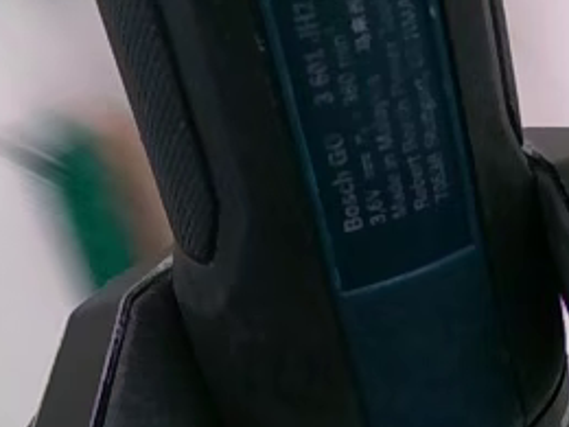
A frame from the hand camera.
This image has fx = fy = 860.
(1) Give the depth of the spot at <421, 193> relative to the camera. Measure in centimeters. Leave out the unit.
Solution: 6.7
(2) I want to know how far the spot at <515, 119> is from the camera. Measure in centimeters. Leave out the unit.
Solution: 7.3
(3) what depth is the spot at <71, 358> at
Measure in centimeters. Leave out the unit.
Solution: 7.4
(4) If you measured straight from the spot at <421, 193> to the spot at <71, 358> with a ruler, what would you get? Measure in centimeters. Leave out the unit.
Solution: 3.3
